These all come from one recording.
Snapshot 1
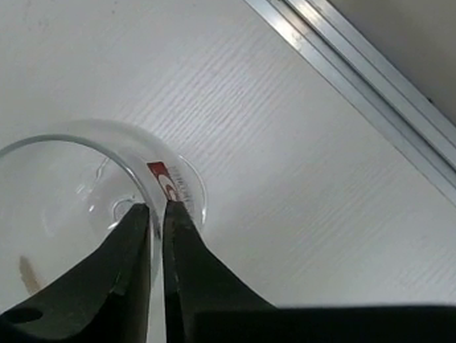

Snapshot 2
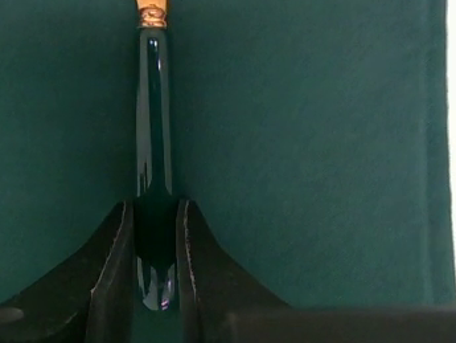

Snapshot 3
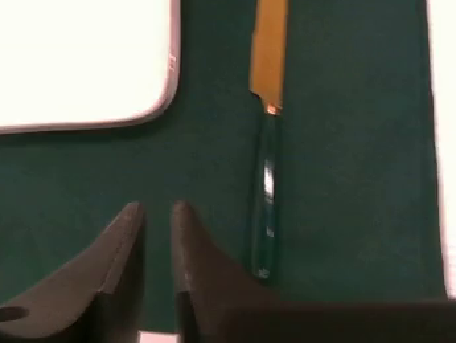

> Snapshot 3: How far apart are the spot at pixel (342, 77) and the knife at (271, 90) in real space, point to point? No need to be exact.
approximately 0.04 metres
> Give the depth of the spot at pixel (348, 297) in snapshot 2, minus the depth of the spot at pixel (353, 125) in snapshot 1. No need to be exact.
-0.19 metres
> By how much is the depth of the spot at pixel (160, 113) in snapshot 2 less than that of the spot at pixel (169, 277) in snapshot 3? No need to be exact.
0.14 metres
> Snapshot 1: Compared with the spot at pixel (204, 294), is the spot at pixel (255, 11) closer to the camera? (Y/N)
N
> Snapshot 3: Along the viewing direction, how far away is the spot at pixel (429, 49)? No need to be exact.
approximately 0.25 metres
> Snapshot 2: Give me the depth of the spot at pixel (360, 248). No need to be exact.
approximately 0.15 metres
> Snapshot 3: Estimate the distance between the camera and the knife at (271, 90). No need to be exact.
approximately 0.27 metres
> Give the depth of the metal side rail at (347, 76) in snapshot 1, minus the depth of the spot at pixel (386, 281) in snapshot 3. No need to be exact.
0.11 metres
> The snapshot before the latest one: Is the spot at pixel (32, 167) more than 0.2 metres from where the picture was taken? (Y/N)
N
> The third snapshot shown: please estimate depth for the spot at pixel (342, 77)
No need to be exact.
approximately 0.26 metres
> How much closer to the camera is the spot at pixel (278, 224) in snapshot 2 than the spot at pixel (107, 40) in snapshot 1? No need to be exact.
0.20 metres
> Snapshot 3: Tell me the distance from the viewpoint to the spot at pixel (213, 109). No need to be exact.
approximately 0.28 metres
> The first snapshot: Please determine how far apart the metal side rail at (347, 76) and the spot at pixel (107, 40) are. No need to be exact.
approximately 0.16 metres
